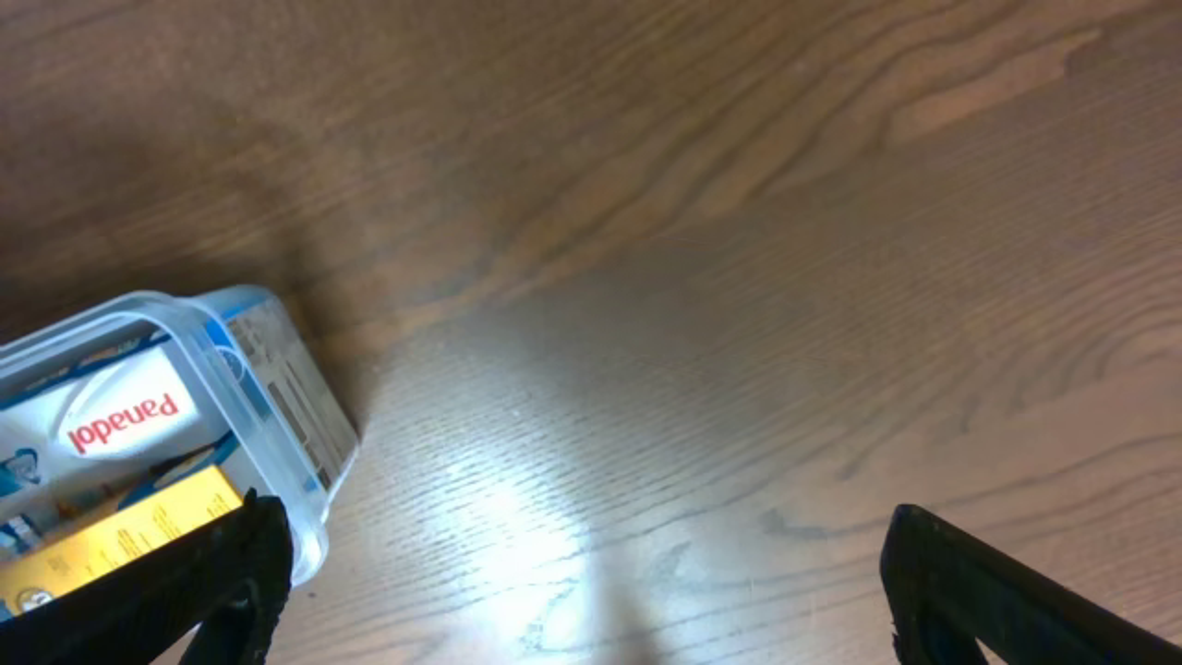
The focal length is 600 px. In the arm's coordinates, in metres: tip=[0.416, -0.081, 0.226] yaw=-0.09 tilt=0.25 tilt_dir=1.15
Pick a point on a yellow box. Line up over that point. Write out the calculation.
Yellow box: pixel (67, 564)
Spot straight below the gripper: (552, 309)
Offset right in the picture ≈ -0.207 m
Offset up in the picture ≈ -0.096 m
Picture right, in the arm's axes = (cos(yaw), sin(yaw)) = (cos(-0.09), sin(-0.09)) = (0.996, -0.090)
Picture up, in the arm's axes = (-sin(yaw), cos(yaw)) = (0.090, 0.996)
Move = offset right · picture right + offset up · picture up = -0.207 · (0.996, -0.090) + (-0.096) · (0.090, 0.996) = (-0.215, -0.077) m
Target = tip + move = (0.416, -0.081) + (-0.215, -0.077) = (0.201, -0.158) m
Distance to move = √((-0.215)² + (-0.077)²) = 0.228 m
Lined up before moving (within 0.02 m)? 0.228 ≥ 0.02, so no
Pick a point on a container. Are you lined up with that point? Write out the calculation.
Container: pixel (241, 357)
Spot straight below the gripper: (552, 309)
Offset right in the picture ≈ -0.134 m
Offset up in the picture ≈ -0.009 m
Picture right, in the arm's axes = (cos(yaw), sin(yaw)) = (cos(-0.09), sin(-0.09)) = (0.996, -0.090)
Picture up, in the arm's axes = (-sin(yaw), cos(yaw)) = (0.090, 0.996)
Move = offset right · picture right + offset up · picture up = -0.134 · (0.996, -0.090) + (-0.009) · (0.090, 0.996) = (-0.134, 0.003) m
Target = tip + move = (0.416, -0.081) + (-0.134, 0.003) = (0.282, -0.078) m
Distance to move = √((-0.134)² + 0.003²) = 0.134 m
Lined up (within 0.02 m)? 0.134 ≥ 0.02, so no
